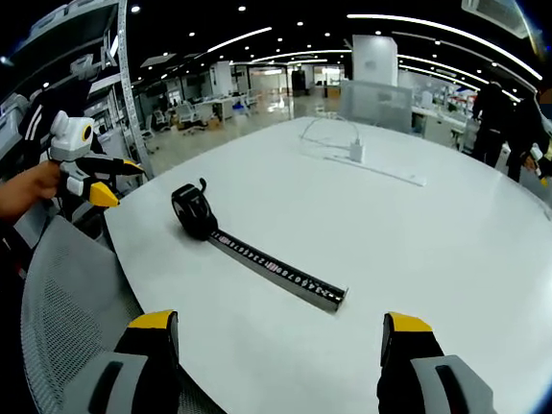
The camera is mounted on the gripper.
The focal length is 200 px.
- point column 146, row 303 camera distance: 23.2 centimetres
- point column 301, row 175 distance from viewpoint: 49.1 centimetres
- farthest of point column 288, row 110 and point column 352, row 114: point column 288, row 110
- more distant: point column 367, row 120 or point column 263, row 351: point column 367, row 120
